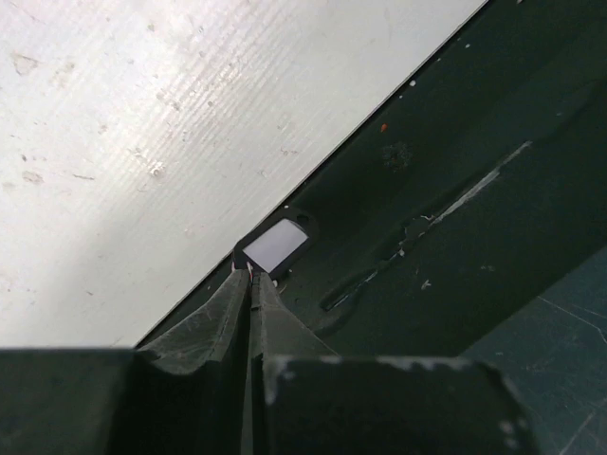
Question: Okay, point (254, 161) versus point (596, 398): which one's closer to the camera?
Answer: The closer one is point (254, 161).

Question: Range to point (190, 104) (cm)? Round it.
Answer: Roughly 20 centimeters from the viewpoint.

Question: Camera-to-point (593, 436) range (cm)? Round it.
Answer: About 26 centimeters.

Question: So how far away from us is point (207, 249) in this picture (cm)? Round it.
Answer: Approximately 23 centimeters.

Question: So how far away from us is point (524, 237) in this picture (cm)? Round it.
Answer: Depth: 22 centimeters.

